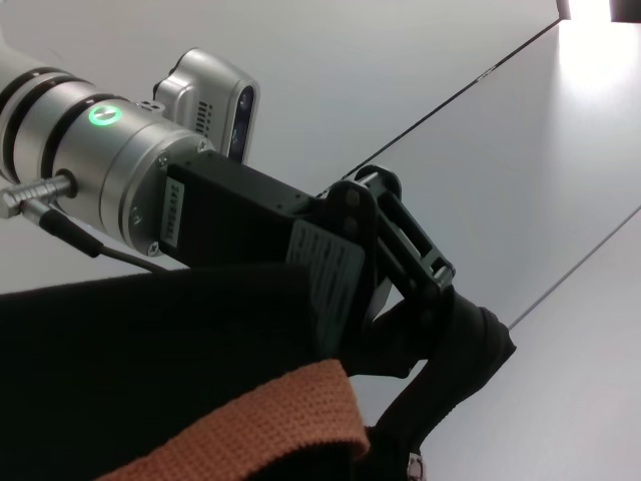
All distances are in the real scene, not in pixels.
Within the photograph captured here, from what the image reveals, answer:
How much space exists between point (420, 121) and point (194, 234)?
2.628 ft

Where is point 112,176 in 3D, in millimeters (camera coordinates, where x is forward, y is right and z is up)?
(229, -80, 24)

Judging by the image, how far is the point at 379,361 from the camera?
0.707 ft

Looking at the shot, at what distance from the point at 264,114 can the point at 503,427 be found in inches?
20.16

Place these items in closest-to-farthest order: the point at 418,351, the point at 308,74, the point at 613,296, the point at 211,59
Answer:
the point at 418,351, the point at 211,59, the point at 613,296, the point at 308,74

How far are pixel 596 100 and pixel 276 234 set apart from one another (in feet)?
2.678

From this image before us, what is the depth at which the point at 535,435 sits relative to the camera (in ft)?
1.837

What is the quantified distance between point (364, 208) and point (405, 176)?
72.7cm

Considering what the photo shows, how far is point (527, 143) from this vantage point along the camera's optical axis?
0.873 m

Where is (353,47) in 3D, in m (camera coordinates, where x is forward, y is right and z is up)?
(0.885, 0.037, 0.282)

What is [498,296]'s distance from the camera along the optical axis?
688 mm

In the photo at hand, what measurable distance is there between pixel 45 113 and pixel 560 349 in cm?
53.2

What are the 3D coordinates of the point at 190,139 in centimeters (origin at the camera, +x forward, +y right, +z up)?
(24.3, -5.4, 4.1)

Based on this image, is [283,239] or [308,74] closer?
[283,239]

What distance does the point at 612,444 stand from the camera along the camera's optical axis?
1.727 ft

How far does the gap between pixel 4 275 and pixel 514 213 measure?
639 millimetres

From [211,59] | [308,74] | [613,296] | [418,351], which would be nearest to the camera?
[418,351]

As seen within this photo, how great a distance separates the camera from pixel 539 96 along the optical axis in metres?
0.950

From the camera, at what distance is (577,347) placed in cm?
60.9

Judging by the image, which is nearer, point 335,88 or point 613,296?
point 613,296

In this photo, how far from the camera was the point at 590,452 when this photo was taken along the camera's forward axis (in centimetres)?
53.0

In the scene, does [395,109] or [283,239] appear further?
[395,109]

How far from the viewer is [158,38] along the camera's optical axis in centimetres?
75.9
